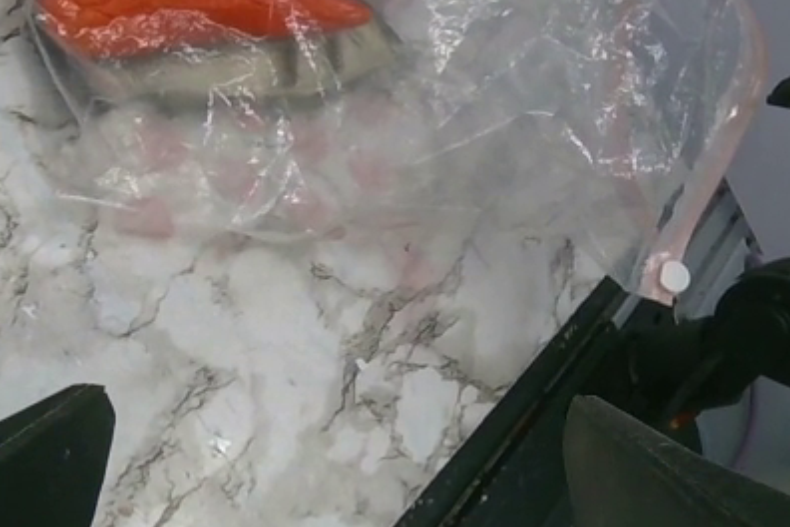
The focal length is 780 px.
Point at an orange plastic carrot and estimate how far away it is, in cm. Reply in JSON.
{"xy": [106, 6], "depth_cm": 30.6}
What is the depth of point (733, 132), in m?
0.356
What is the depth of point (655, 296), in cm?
38.2
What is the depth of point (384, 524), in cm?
38.1
